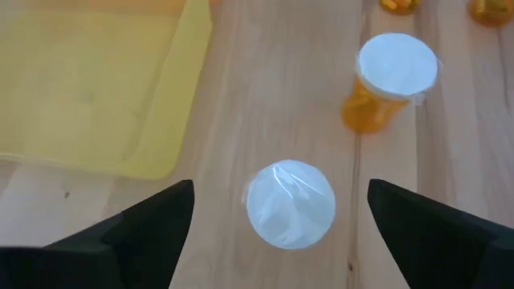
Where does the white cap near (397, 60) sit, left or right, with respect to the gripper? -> Right for the white cap near (397, 60).
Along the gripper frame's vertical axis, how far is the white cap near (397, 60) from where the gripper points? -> Go 0.051 m up.
